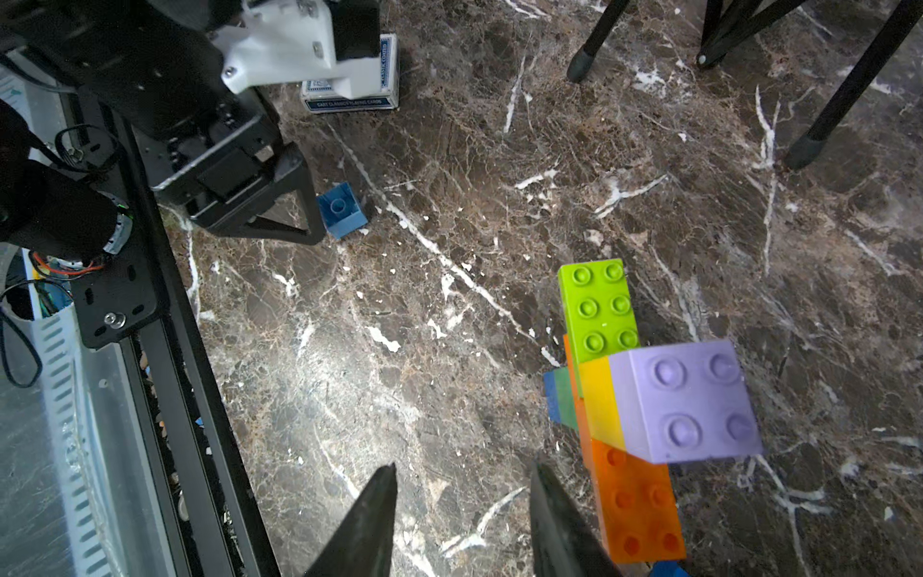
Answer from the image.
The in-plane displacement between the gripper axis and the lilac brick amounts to 6.7 centimetres to the right and 2.0 centimetres up.
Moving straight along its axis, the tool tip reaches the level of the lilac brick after 1.4 centimetres.
